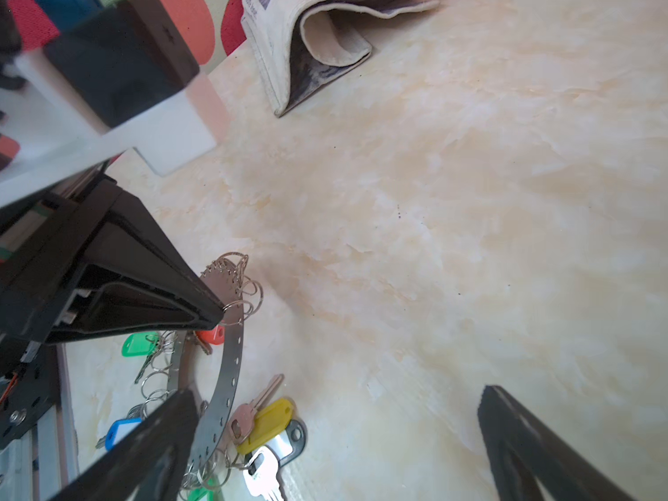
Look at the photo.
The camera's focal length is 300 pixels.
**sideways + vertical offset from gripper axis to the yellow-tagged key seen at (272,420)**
Move 4.6 cm to the left and 12.5 cm down.

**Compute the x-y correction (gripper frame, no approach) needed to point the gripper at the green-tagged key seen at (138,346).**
To line the gripper up with the green-tagged key seen at (138,346) in its own frame, it should move 19.6 cm to the left and 14.2 cm down.

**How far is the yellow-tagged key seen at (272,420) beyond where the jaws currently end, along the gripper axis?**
About 7.6 cm.

